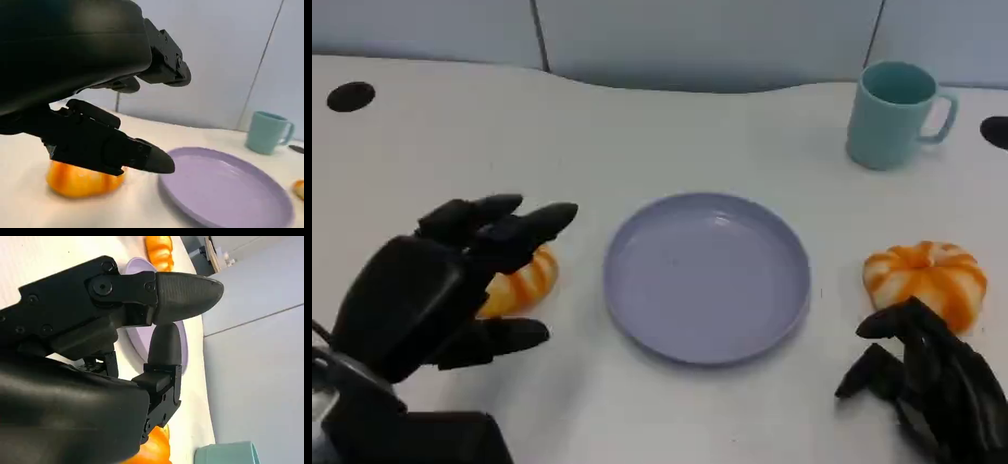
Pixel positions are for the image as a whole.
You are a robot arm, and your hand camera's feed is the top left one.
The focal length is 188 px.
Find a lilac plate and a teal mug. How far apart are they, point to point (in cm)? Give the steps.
Lilac plate: at (228, 190), depth ≈ 29.8 cm
Teal mug: at (266, 132), depth ≈ 45.1 cm
Difference in the image plane ≈ 17.2 cm
Depth difference = 45.1 − 29.8 = 15.3 cm
Straight-line distance = √(difference in the image plane² + depth difference²) = √(17.2² + 15.3²) = 23.0 cm
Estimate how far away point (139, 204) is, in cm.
24.6
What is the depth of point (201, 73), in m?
0.539
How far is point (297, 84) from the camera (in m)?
0.556
